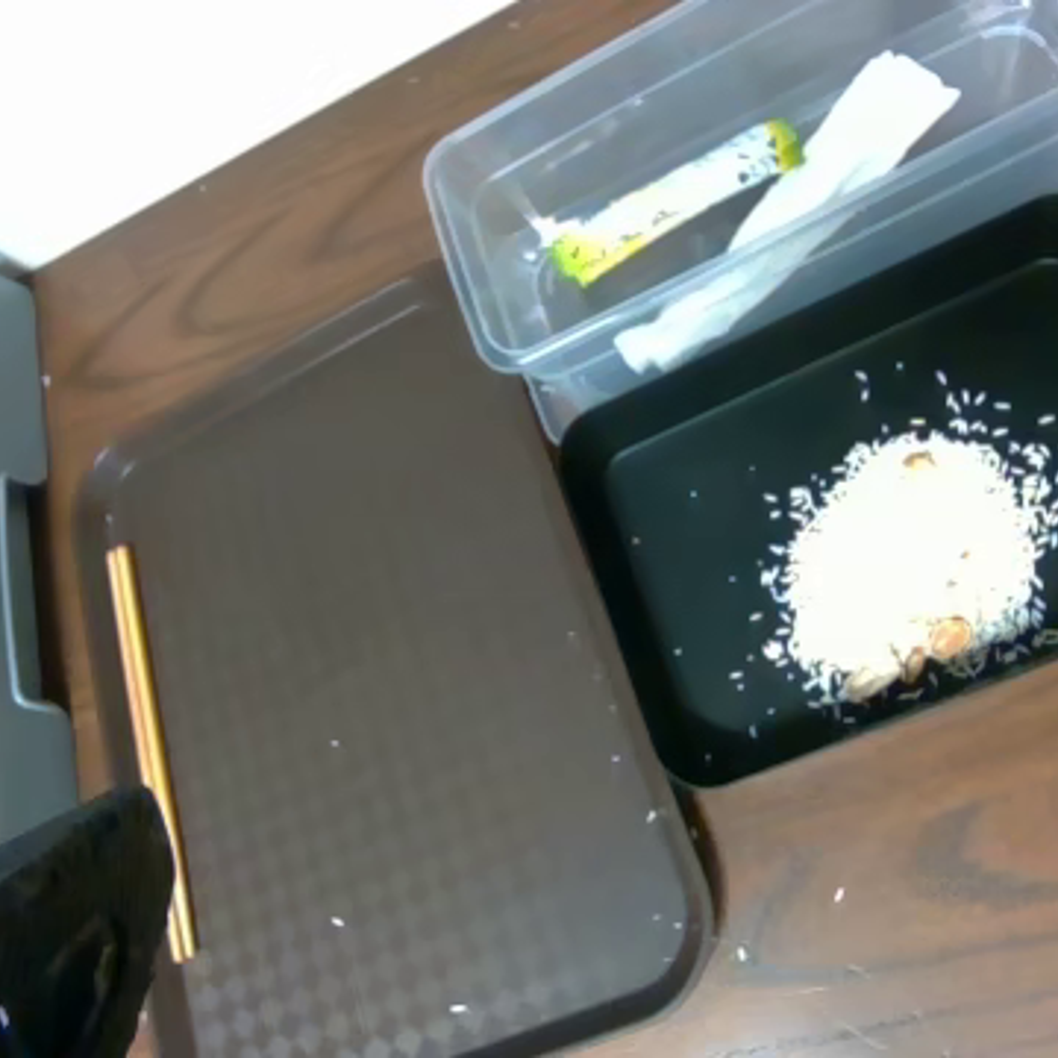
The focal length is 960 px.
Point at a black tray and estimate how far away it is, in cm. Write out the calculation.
Pixel: (1024, 310)
Opposite edges: (848, 289), (995, 676)
Span in pixels = sqrt((995 - 848)**2 + (676 - 289)**2) = 414 px
Physical span ~ 19.0 cm
Depth = focal length * physical span / span in pixels = 960 * 19.0 / 414 = 44.1 cm
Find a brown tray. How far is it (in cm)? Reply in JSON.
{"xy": [448, 900], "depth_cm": 46.2}
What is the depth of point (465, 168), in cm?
46.6
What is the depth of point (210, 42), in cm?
55.9
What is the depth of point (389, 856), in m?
0.477
